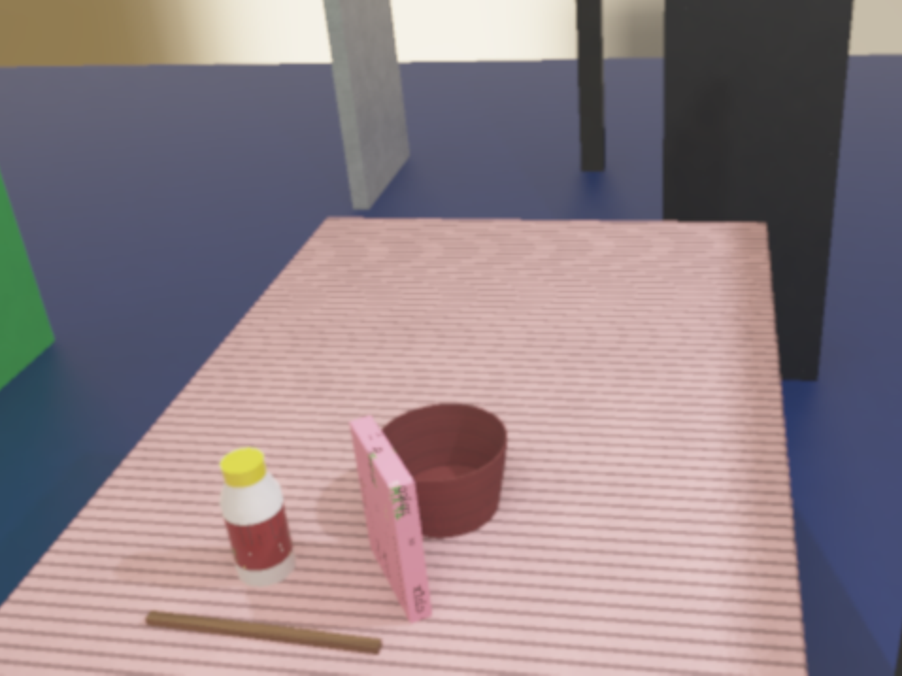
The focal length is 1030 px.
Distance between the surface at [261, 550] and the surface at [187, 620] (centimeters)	7
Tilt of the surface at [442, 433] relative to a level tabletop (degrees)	80
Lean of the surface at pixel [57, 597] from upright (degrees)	90
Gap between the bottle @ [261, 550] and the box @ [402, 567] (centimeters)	6
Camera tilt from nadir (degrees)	61
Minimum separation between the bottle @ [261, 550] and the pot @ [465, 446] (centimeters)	7
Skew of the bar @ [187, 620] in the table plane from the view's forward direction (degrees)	71
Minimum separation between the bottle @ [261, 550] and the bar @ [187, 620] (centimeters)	4
